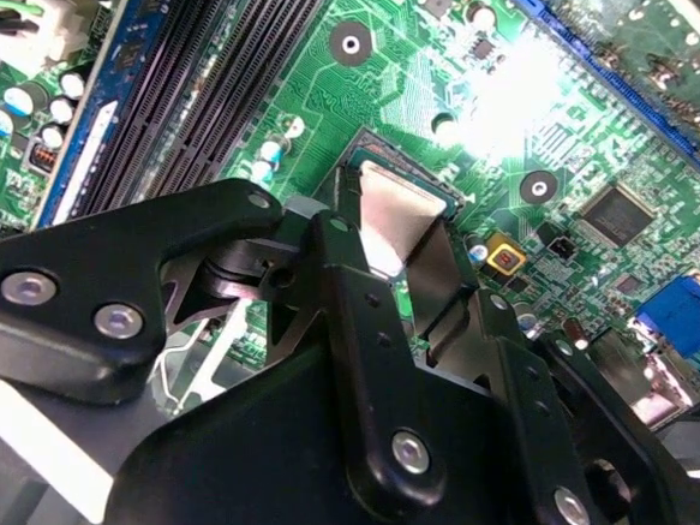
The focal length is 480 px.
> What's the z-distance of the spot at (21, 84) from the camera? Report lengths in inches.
I'd estimate 5.3 inches.
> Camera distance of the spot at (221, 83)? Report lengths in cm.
Approximately 13.4 centimeters.
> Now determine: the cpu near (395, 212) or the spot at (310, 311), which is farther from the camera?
The cpu near (395, 212) is further.
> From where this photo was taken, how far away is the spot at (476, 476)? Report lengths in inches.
2.9 inches.
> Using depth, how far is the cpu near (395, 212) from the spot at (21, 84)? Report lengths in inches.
~4.5 inches
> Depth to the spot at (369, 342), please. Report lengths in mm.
79 millimeters, roughly.
